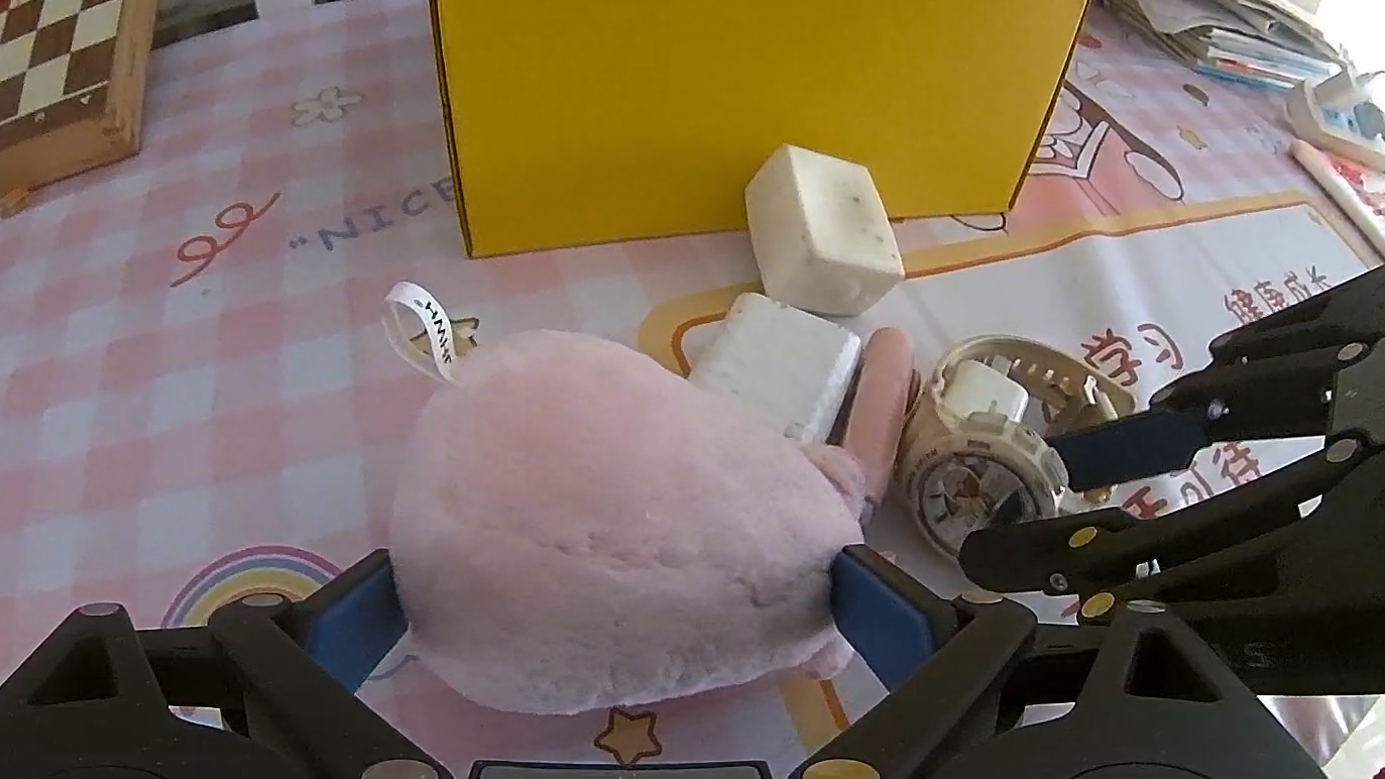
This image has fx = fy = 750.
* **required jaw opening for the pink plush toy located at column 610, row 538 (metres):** 0.08
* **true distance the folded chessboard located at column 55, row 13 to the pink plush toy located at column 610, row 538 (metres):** 0.43
